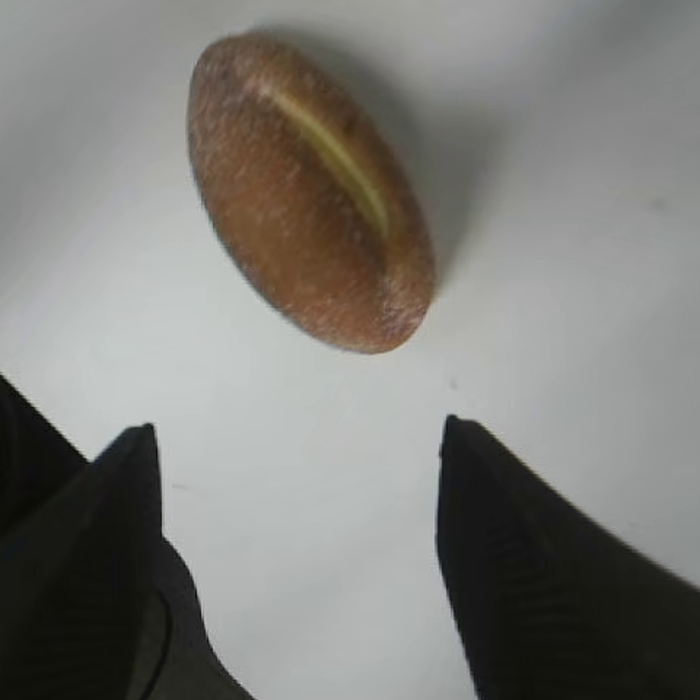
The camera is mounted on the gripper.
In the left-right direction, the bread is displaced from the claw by 5 millimetres to the right.
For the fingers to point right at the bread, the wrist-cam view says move up.
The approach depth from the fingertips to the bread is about 105 millimetres.
